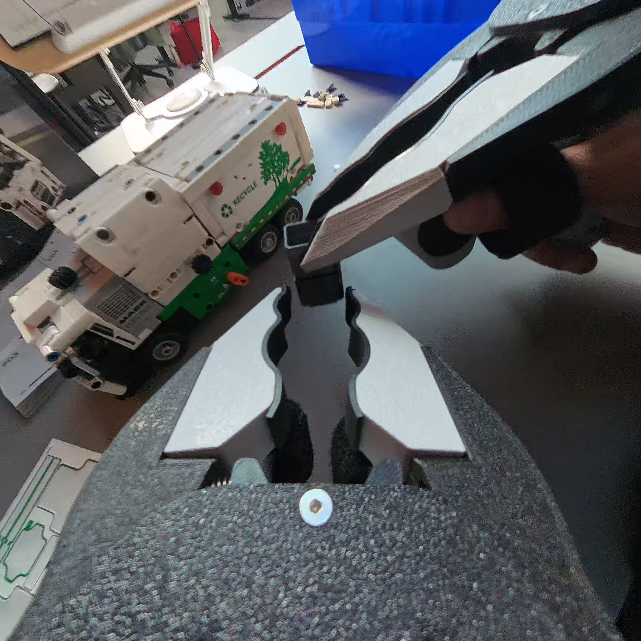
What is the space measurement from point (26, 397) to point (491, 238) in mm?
330

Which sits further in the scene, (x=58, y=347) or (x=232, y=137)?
(x=232, y=137)

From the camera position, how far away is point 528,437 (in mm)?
137

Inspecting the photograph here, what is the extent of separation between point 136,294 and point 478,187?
0.597 ft

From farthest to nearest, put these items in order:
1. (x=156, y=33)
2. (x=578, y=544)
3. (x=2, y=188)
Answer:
(x=156, y=33) > (x=2, y=188) > (x=578, y=544)

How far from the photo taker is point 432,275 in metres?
0.194

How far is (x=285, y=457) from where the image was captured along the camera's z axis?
6.21 inches

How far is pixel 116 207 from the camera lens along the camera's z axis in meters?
0.145

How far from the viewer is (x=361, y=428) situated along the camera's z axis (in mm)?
71

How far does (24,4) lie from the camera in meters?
0.270

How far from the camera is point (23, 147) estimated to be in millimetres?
287

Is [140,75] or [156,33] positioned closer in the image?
[156,33]

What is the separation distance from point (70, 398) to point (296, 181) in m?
0.250

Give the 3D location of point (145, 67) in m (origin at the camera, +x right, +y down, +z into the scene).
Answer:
(-1.810, -2.613, 2.775)

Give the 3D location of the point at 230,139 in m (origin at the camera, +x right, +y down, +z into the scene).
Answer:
(-0.056, -0.114, 0.169)

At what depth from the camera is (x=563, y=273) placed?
0.173m

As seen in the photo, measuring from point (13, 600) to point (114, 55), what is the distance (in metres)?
3.684

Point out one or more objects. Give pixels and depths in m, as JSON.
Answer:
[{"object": "booklet", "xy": [20, 381], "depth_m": 0.221}, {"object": "sticker sheet", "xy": [24, 520], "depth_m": 0.174}, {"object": "blue bin", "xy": [381, 31], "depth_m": 0.315}]
